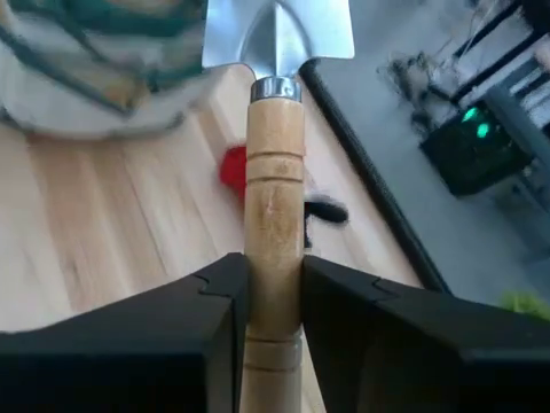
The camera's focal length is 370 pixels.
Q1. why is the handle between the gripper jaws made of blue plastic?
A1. it isn't blue plastic, the handle looks like light brown wood.

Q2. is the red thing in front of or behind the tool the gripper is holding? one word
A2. behind

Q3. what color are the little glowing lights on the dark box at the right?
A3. the little lights are green.

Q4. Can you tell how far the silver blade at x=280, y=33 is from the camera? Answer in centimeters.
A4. 12

